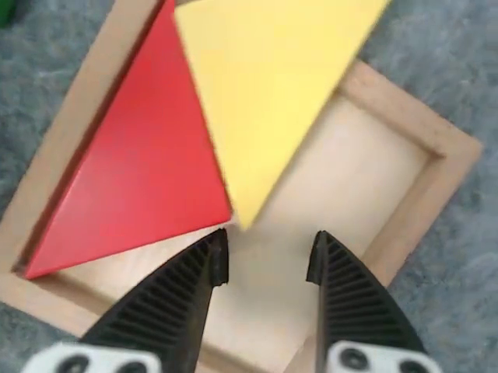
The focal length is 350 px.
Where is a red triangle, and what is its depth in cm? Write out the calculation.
Location: (145, 186)
Endpoints: (94, 136), (229, 207)
Size in pixels = √((229 − 94)² + (207 − 136)²) = 153 px
Actual size ≈ 5.2 cm
Depth = focal length × actual size ÷ size in pixels = 350 × 5.2 ÷ 153 = 11.9 cm
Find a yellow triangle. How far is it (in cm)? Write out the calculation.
Location: (268, 60)
Endpoints: (179, 29), (317, 114)
Size in pixels = √((317 − 179)² + (114 − 29)²) = 162 px
Actual size ≈ 5.4 cm
Depth = focal length × actual size ÷ size in pixels = 350 × 5.4 ÷ 162 = 11.7 cm
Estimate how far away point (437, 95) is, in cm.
12.1
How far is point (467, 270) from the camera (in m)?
0.134
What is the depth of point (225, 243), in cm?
12.7
